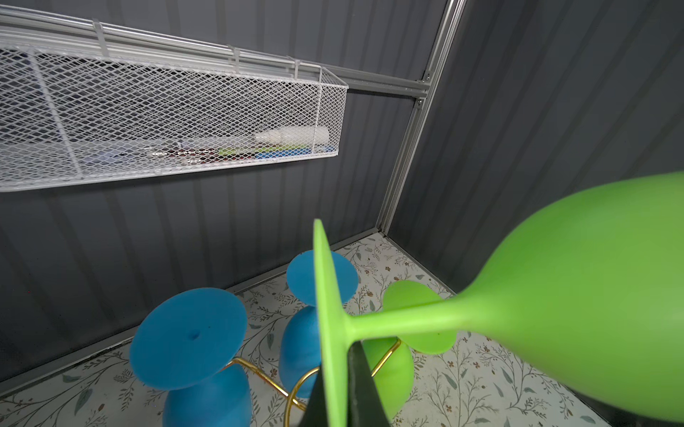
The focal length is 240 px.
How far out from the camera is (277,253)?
64.8 cm

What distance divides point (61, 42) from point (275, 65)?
0.772ft

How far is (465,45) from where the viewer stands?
59.8cm

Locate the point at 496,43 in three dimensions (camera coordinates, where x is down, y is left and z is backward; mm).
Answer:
(-367, -355, -551)

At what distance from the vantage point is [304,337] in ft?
0.906

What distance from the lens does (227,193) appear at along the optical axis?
0.469m

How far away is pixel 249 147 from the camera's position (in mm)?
350

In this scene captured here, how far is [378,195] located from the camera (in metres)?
0.831

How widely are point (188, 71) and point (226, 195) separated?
224 mm

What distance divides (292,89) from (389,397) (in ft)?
1.338

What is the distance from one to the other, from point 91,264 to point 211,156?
28.3 centimetres

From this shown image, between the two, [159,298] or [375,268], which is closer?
[159,298]

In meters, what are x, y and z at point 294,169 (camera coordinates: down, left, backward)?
(-0.094, 0.109, -0.544)

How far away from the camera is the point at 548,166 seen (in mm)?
524

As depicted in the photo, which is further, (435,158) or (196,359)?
(435,158)

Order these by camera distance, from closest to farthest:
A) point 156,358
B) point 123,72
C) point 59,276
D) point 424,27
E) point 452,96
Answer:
point 156,358, point 123,72, point 59,276, point 424,27, point 452,96

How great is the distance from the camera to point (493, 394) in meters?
0.490

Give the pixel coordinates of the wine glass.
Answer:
(573, 295)
